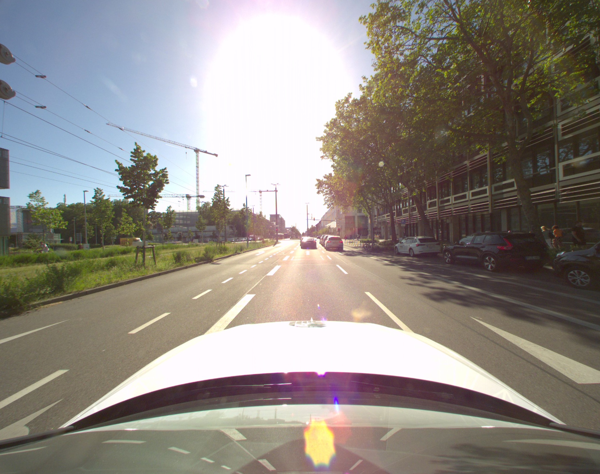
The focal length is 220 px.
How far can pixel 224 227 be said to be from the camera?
167 feet

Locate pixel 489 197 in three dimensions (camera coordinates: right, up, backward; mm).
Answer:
(16092, 3254, -19496)

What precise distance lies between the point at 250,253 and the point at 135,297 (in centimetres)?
1549

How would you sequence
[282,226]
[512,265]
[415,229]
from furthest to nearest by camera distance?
[282,226]
[415,229]
[512,265]

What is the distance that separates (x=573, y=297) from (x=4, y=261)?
23673mm

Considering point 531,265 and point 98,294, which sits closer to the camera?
point 98,294

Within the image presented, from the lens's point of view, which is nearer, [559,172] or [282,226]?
[559,172]

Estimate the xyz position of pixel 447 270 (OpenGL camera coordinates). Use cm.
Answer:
(621, -148, -971)

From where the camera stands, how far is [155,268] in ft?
32.3

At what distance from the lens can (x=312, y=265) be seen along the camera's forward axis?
39.3 ft

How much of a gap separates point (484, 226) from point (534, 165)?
10.1 m

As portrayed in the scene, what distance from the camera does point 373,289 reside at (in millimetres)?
6389

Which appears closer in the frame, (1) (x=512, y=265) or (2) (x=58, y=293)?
(2) (x=58, y=293)

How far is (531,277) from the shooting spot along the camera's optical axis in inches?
299

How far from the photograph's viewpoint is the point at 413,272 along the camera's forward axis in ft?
30.4

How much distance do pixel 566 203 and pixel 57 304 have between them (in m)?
26.0

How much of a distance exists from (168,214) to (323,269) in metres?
27.4

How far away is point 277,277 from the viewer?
8.56 meters

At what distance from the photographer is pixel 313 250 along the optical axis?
24.9 m

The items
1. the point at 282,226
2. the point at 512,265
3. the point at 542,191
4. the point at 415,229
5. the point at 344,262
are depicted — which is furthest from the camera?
the point at 282,226

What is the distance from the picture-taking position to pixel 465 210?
78.8ft

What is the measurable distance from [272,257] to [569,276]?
14.2 meters

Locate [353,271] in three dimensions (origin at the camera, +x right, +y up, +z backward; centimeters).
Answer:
(212, -152, -969)
